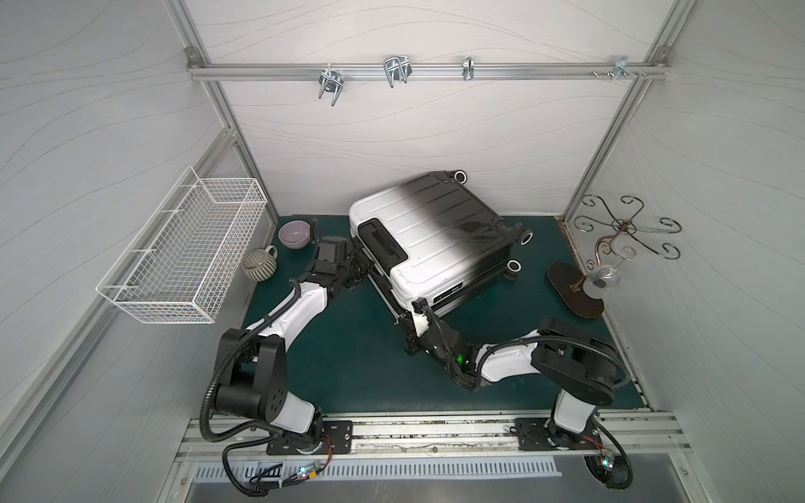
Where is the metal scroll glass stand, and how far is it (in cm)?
(565, 285), 102.1 cm
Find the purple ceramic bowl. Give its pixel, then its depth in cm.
(293, 234), 113.3 cm
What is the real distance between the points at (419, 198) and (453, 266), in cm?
28.0
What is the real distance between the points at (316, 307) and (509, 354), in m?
0.379
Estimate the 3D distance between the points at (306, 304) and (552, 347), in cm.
44.6
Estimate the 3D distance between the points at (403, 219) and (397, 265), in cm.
17.6
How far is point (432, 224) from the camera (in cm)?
90.2
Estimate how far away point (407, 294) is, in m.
0.774
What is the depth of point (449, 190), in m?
1.009
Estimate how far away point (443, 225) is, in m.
0.903
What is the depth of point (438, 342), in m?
0.656
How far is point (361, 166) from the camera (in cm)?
108.0
